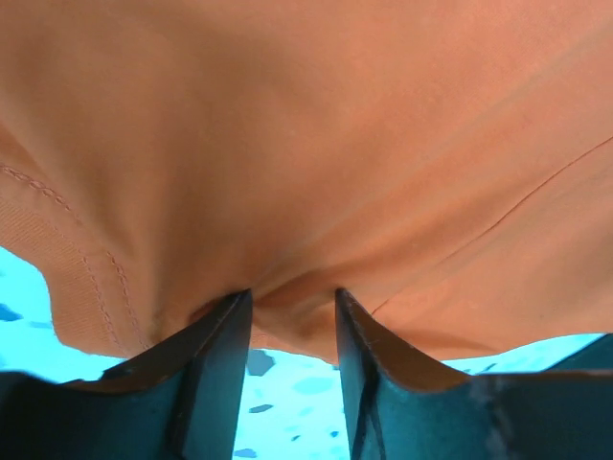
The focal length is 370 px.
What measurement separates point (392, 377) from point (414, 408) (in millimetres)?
19

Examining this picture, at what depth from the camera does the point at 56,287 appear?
0.117m

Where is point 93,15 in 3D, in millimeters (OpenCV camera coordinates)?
(-49, -49, 83)

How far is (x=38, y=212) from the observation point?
4.12 inches

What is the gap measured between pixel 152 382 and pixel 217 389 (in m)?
0.032

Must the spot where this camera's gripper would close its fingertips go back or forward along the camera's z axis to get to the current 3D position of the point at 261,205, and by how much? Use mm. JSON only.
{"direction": "back", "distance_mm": 30}

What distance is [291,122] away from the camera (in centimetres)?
10.6

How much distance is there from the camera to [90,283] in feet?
0.390

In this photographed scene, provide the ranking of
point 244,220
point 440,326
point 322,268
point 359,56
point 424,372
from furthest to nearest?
point 440,326 → point 322,268 → point 244,220 → point 359,56 → point 424,372

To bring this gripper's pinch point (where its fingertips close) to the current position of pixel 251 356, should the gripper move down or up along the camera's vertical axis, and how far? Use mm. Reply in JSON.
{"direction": "down", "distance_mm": 34}

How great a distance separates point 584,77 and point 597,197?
0.203 feet

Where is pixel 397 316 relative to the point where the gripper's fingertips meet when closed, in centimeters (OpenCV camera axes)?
(4.8, 1.4, 2.5)

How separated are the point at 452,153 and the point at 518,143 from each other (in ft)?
0.084

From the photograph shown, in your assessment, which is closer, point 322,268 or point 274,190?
point 274,190

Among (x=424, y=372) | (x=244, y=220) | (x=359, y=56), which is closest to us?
(x=424, y=372)

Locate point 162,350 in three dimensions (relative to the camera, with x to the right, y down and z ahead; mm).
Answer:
(-34, 27, 84)

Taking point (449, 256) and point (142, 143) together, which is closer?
point (142, 143)

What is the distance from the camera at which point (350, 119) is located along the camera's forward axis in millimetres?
110

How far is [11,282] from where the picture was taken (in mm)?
122

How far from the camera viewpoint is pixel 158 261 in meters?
0.121

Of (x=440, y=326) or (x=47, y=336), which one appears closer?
(x=47, y=336)

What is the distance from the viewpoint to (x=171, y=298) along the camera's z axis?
130mm

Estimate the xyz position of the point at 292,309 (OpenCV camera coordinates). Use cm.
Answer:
(-0.8, 3.0, 14.9)

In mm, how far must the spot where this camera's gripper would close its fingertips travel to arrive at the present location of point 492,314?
109

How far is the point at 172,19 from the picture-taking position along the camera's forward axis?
86mm

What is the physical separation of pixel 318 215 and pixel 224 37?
0.059m

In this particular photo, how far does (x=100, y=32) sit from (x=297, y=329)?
11.9 cm
